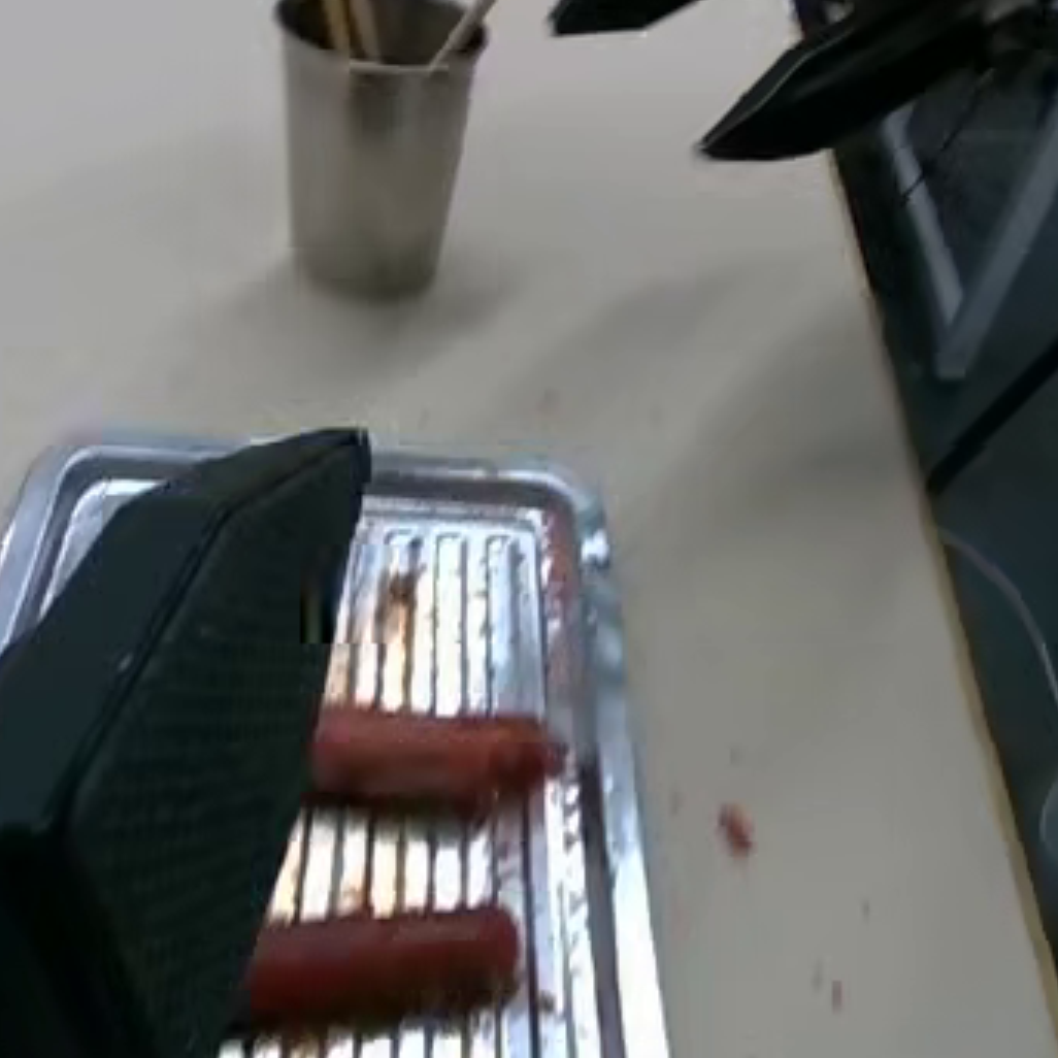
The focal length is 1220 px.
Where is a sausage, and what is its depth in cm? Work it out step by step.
Location: (348, 969)
Edge pixels: (378, 917), (385, 1022)
Size in the image = √((385 − 378)² + (1022 − 917)²) = 105 px
Real size ≈ 1.8 cm
Distance = focal length × real size / size in the image = 1220 × 1.8 / 105 = 20.9 cm
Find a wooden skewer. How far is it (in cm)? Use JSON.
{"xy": [465, 38], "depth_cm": 37.0}
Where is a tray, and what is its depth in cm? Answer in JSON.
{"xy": [481, 604], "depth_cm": 29.0}
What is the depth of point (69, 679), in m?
0.062
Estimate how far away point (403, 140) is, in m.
0.361
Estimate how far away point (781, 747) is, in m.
0.286
